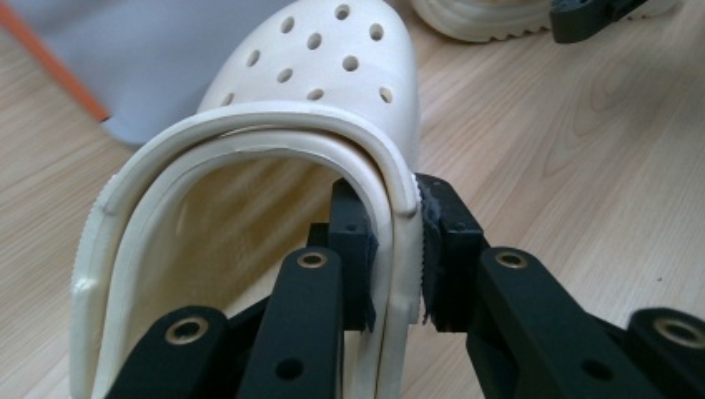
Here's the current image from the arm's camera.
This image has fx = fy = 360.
camera-nearest of the point at (479, 37) and the point at (408, 320):
The point at (408, 320).
distance from the point at (361, 343) to the point at (512, 381):
3.5 cm.
the point at (361, 343)-to-point at (609, 44) depth gap:
20.3 cm.
farther target (the point at (40, 356), the point at (556, 349)):
The point at (40, 356).
measured depth of the point at (512, 381):
6.4 cm.
